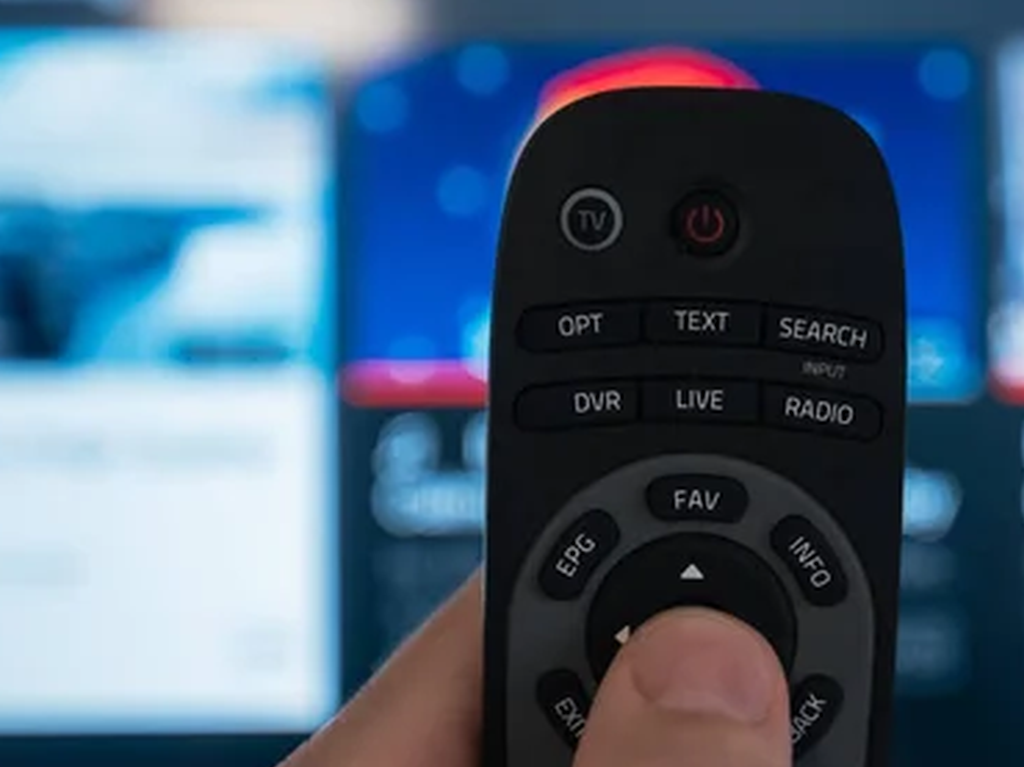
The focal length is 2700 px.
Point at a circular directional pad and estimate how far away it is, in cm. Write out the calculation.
Pixel: (687, 588)
Edge pixels: (593, 602), (781, 585)
Size in the image = sqrt((781 - 593)**2 + (602 - 585)**2) = 189 px
True size ~ 2.2 cm
Depth = focal length * true size / size in the image = 2700 * 2.2 / 189 = 31.4 cm
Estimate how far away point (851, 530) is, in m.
0.316
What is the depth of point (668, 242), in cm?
32.1
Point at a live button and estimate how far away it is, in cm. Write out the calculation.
Pixel: (701, 400)
Edge pixels: (646, 400), (756, 402)
Size in the image = sqrt((756 - 646)**2 + (402 - 400)**2) = 110 px
True size ~ 1.3 cm
Depth = focal length * true size / size in the image = 2700 * 1.3 / 110 = 31.9 cm
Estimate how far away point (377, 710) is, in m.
0.330
